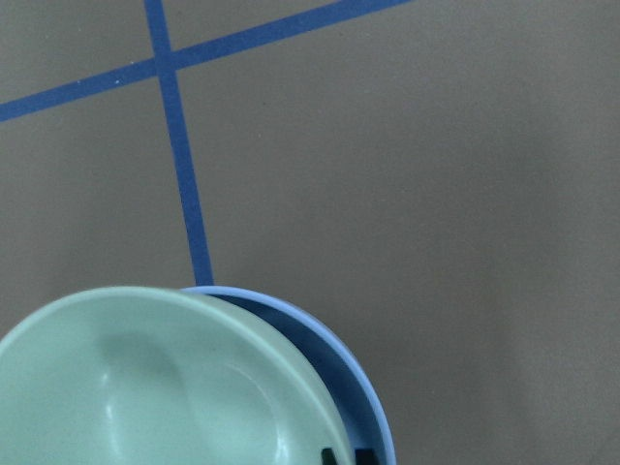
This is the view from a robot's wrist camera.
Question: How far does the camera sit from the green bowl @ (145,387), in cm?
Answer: About 18.9 centimetres.

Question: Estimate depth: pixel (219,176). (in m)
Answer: About 0.229 metres.

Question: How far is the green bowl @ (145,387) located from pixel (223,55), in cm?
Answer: About 16.3 centimetres.

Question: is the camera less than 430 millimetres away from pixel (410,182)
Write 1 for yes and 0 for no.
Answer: 1

